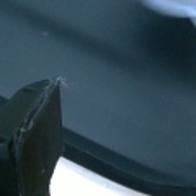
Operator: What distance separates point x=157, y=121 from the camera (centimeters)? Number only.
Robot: 21.8
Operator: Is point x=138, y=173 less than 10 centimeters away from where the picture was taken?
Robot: no
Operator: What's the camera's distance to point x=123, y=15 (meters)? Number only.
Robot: 0.223
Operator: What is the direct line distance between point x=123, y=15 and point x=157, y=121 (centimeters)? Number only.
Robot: 7.0
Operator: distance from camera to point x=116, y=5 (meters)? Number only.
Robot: 0.224
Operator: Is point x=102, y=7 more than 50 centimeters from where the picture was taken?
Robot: no
